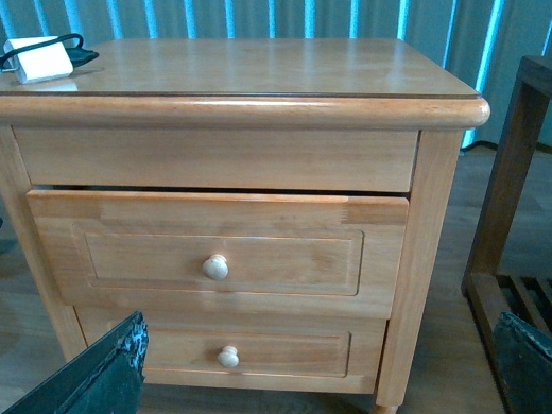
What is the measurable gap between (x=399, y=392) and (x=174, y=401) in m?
0.35

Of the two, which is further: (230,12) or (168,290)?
(230,12)

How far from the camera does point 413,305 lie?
466 mm

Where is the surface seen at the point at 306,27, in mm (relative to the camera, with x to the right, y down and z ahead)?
(104, -614, 1469)

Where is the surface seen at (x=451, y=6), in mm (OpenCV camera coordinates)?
(566, -644, 1378)

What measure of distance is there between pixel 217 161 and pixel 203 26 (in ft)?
4.21

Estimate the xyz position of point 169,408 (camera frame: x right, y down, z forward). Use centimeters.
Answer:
(-16.7, 31.6, 64.7)

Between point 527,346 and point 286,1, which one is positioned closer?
point 527,346

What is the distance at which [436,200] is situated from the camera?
40.2 cm

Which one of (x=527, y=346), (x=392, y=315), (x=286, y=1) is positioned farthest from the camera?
(x=286, y=1)

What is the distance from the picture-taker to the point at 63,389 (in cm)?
7.0

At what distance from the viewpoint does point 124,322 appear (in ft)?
0.30

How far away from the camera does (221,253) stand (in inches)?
17.39

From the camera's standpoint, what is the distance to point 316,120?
1.189ft

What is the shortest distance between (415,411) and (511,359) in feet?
2.08

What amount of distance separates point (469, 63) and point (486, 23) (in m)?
0.13

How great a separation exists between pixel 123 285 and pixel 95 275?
3.3cm

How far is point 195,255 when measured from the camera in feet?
1.47

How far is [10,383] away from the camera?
27.26 inches

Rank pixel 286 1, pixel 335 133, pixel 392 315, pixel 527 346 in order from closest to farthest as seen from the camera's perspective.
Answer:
pixel 527 346 < pixel 335 133 < pixel 392 315 < pixel 286 1

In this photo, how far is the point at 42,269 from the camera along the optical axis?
47.7 cm

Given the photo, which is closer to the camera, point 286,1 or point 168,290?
point 168,290

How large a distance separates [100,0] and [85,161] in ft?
4.51
